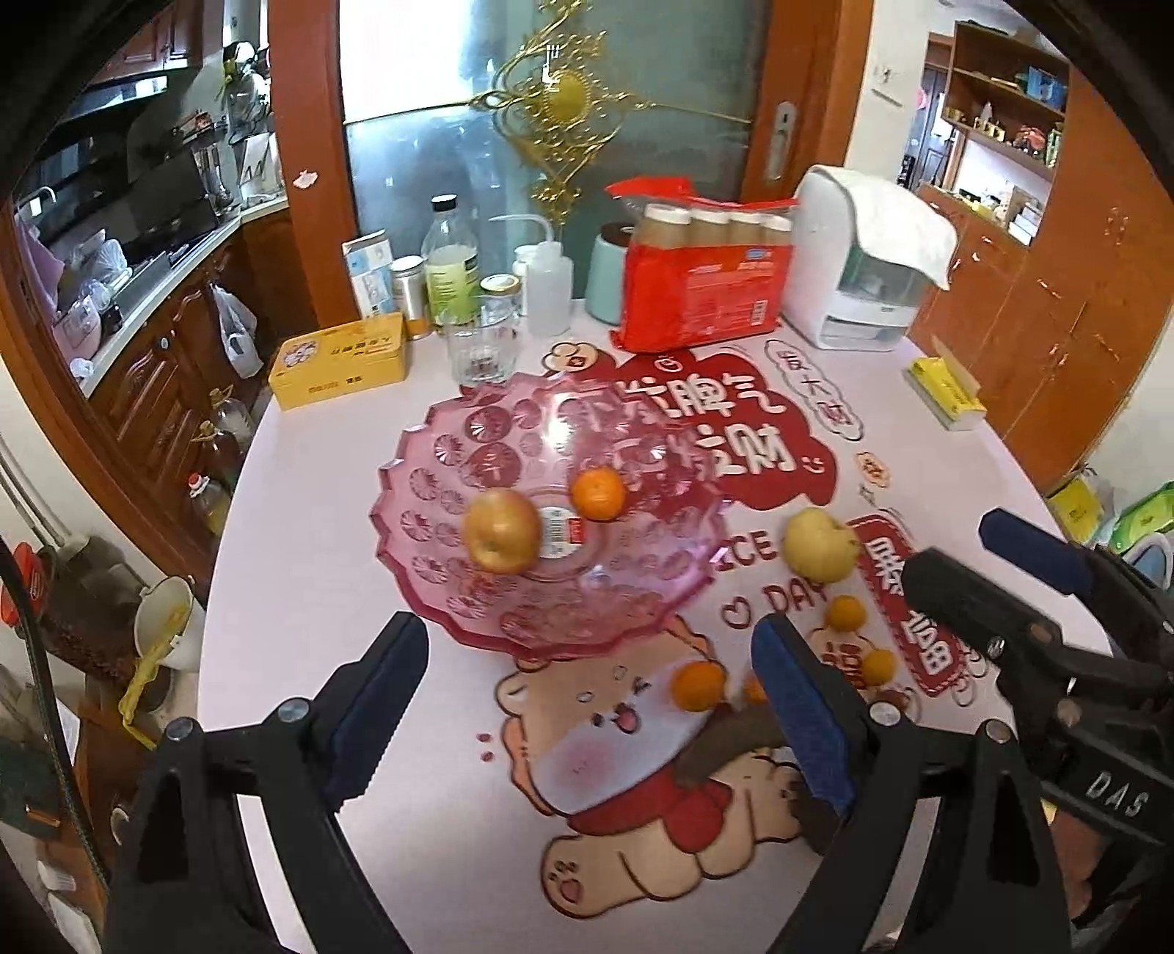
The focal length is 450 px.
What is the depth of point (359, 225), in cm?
50.5
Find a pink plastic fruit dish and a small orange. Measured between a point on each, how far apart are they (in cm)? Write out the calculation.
Pink plastic fruit dish: pixel (605, 584), depth: about 35.3 cm
Small orange: pixel (596, 492), depth: about 38.0 cm
Difference across the image: about 7.4 cm
Depth difference = 38.0 - 35.3 = 2.7 cm
Straight-line distance = sqrt(difference across the image^2 + depth difference^2) = sqrt(7.4^2 + 2.7^2) = 7.9 cm
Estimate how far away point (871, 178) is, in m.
0.436
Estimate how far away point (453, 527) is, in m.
0.370
